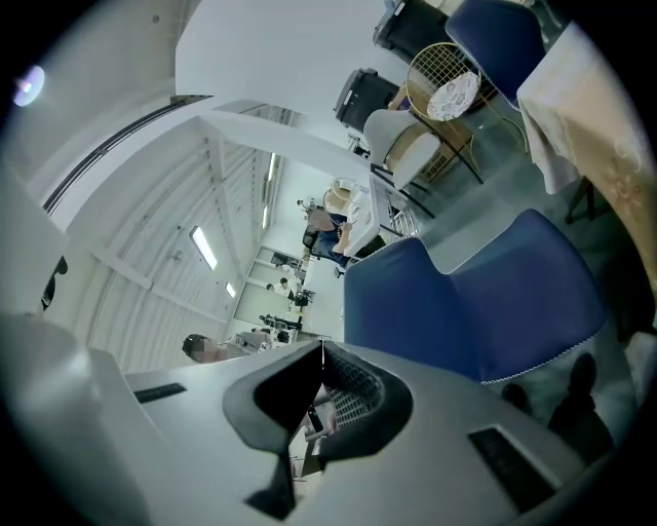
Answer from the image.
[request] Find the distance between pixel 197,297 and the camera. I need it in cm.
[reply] 264.7 cm.
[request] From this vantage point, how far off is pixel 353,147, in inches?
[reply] The camera is 93.8 in from pixel 353,147.
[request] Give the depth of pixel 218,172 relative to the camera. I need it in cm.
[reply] Estimated at 190.0 cm.
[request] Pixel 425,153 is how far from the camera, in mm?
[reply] 711 mm, roughly.
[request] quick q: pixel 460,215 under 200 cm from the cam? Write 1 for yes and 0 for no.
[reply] 1
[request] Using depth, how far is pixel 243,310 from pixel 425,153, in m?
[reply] Approximately 4.930 m.
